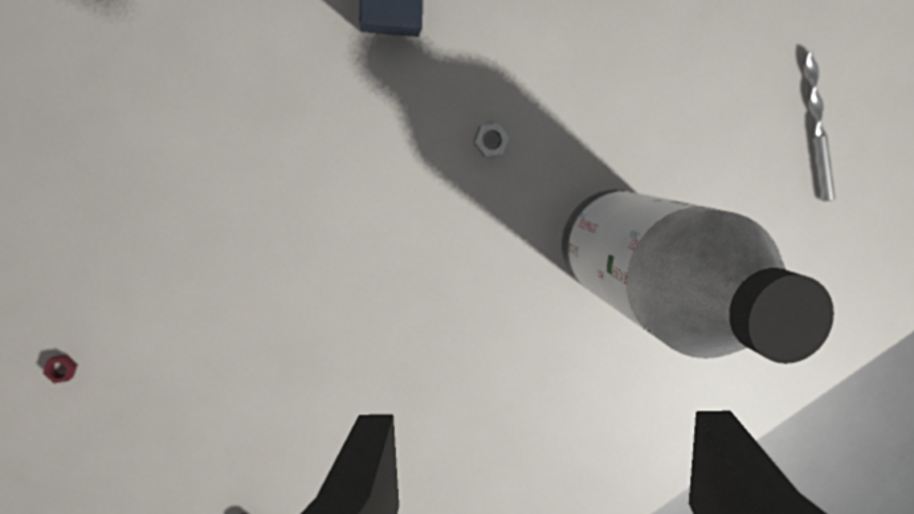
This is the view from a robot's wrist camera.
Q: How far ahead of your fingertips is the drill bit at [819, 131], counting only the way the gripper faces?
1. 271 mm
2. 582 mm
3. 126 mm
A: 1
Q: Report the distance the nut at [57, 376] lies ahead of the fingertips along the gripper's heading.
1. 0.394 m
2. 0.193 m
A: 2
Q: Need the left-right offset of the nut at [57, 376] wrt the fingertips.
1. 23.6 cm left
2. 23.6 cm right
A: 1
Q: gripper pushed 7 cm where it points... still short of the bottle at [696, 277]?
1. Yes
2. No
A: 1
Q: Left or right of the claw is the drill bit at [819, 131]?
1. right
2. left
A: 1
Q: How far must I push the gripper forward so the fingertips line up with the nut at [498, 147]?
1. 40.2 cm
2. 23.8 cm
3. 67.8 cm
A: 2
